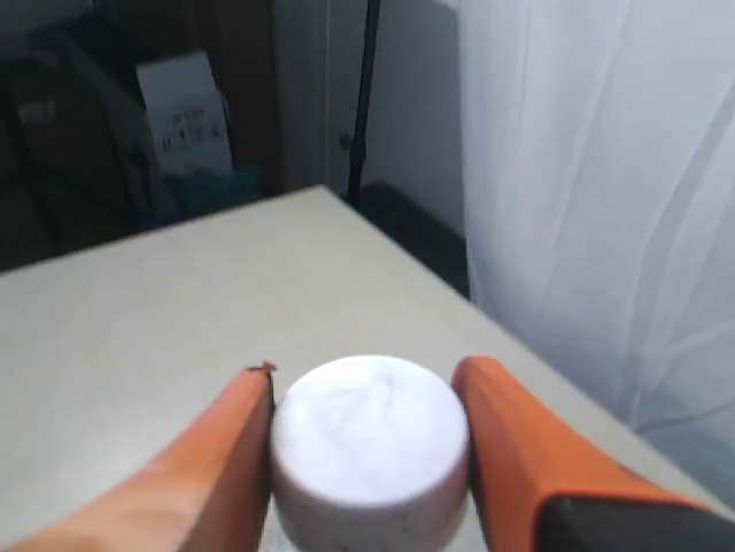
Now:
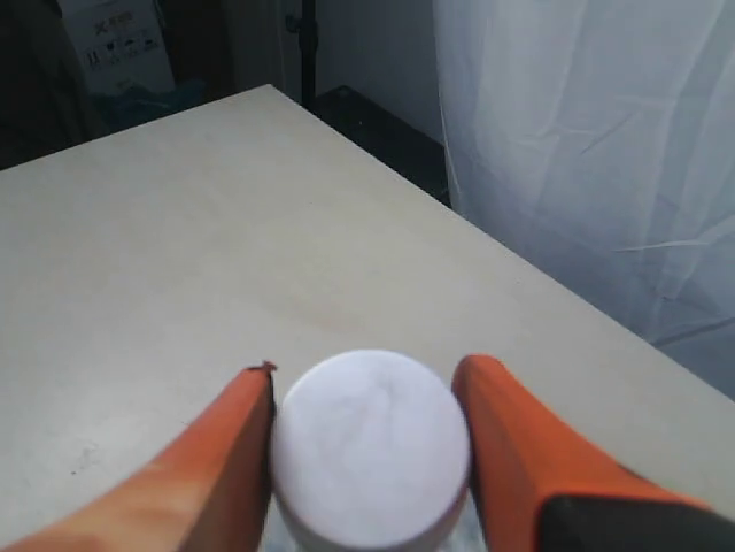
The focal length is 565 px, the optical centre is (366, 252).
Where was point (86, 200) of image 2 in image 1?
[174, 277]
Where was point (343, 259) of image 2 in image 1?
[378, 340]
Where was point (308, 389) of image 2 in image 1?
moved
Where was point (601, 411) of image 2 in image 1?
hidden
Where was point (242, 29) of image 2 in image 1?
[295, 121]
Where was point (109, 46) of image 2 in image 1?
[181, 134]
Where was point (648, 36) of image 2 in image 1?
[625, 188]
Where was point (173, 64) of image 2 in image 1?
[233, 150]
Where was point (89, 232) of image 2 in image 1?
[175, 304]
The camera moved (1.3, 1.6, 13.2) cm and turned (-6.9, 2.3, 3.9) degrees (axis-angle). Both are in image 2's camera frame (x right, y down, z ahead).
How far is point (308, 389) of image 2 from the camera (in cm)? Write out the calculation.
Match in image 1: it moved, so can't triangulate
Depth by eye ≈ 10.4 cm
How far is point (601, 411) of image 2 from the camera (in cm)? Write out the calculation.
Match in image 1: hidden, so can't triangulate
Depth by eye ≈ 44.3 cm
